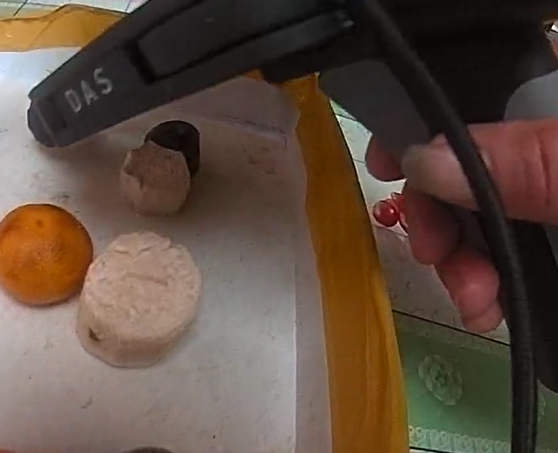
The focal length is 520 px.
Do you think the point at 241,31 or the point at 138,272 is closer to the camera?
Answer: The point at 241,31.
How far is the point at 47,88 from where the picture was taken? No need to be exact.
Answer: 106 mm.
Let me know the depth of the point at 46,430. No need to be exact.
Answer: 124 mm.
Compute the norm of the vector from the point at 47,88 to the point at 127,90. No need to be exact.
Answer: 24 mm.
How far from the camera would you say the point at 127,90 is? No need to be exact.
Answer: 98 mm.
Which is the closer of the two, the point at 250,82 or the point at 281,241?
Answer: The point at 281,241.
